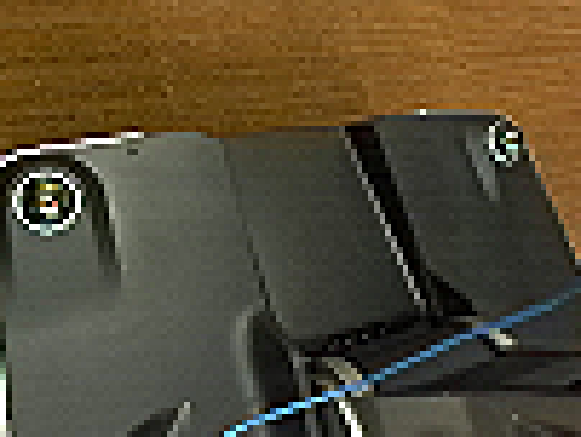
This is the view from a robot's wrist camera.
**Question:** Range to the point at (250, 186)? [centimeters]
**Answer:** Close to 56.9 cm.

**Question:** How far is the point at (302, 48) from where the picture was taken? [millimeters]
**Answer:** Roughly 812 mm.

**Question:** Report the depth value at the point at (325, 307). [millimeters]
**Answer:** Roughly 536 mm from the viewpoint.

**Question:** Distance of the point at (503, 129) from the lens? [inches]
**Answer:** About 26.5 in from the camera.

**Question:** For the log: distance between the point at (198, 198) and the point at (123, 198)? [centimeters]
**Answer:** The distance is about 6.9 cm.

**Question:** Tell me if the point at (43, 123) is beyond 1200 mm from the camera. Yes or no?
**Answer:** no

